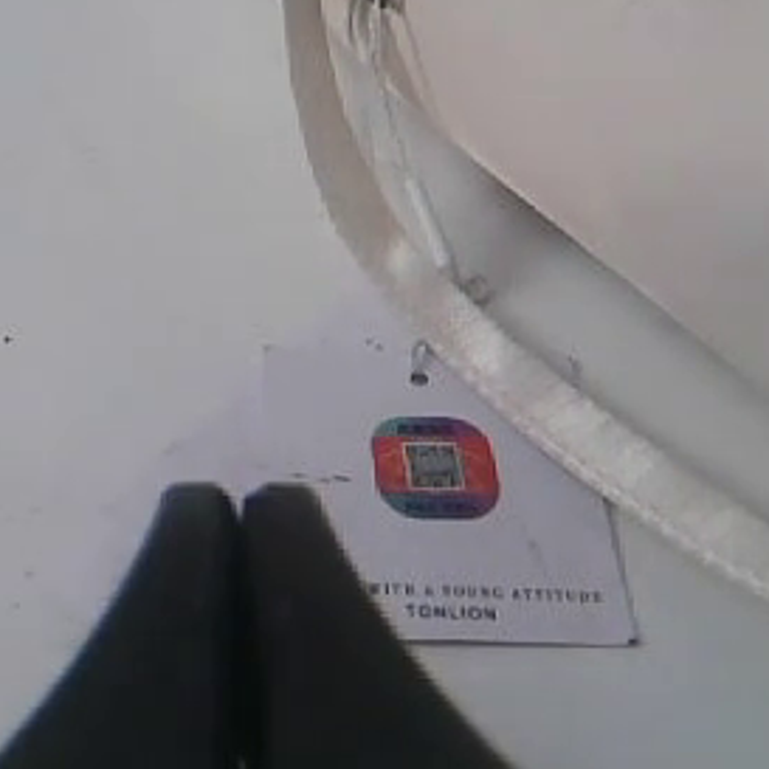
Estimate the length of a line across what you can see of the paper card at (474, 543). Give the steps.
Physical size ≈ 9.0 cm
Opposite edges: (262, 361), (594, 646)
Apparent size = sqrt((594 - 262)^2 + (646 - 361)^2) = 438 px
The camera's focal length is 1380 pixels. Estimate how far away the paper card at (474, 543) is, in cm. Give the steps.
Depth = focal length * physical size / apparent size = 1380 * 9.0 / 438 = 28.4 cm
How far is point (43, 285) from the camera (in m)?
0.327
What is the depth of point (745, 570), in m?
0.262
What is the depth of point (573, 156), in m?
0.290
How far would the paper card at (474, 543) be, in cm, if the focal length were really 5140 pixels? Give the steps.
Depth = focal length * physical size / apparent size = 5140 * 9.0 / 438 = 105.6 cm
